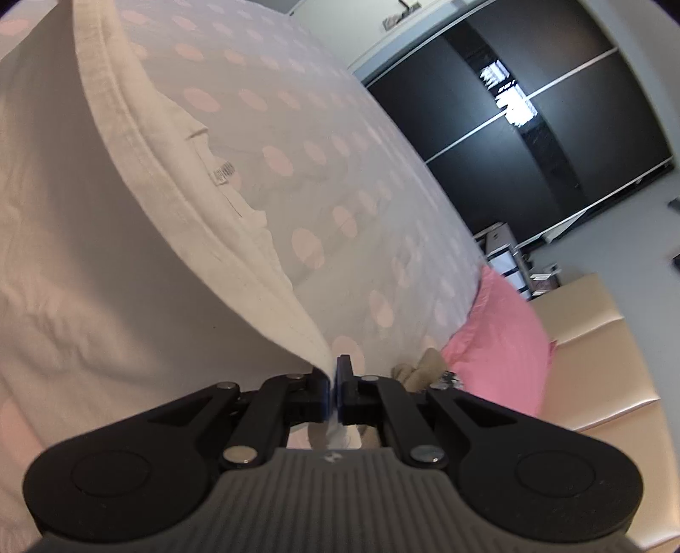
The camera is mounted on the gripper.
[request] Is pixel (549, 339) nearer the camera than pixel (178, 86) is?
[reply] no
[request] Between pixel (327, 269) and pixel (362, 223), what's the distance?
[reply] about 20.3 cm
[request] Of pixel (362, 223) and pixel (327, 269), which sits deeper in the scene?
[reply] pixel (362, 223)
[request] Does pixel (455, 181) fall at a range of less than 300 cm from the camera?
[reply] yes
[request] distance camera pixel (485, 146)
[reply] about 192.2 cm
[request] How far is it from pixel (549, 339) over to pixel (436, 311)?
[reply] about 79.7 cm
[request] How far is pixel (436, 311) from where the picture was taken?
[reply] about 77.5 cm
